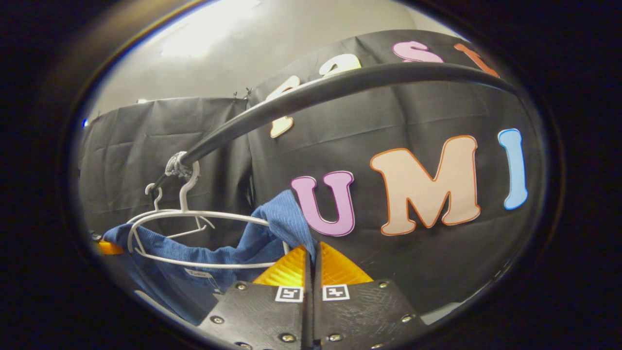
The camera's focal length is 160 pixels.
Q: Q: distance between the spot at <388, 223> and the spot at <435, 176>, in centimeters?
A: 22.4 centimeters
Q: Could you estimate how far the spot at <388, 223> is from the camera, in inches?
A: 17.1 inches
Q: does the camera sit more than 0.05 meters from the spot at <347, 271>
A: yep
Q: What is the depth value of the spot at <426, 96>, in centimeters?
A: 33.7 centimeters
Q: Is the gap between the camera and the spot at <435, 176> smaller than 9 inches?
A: nope
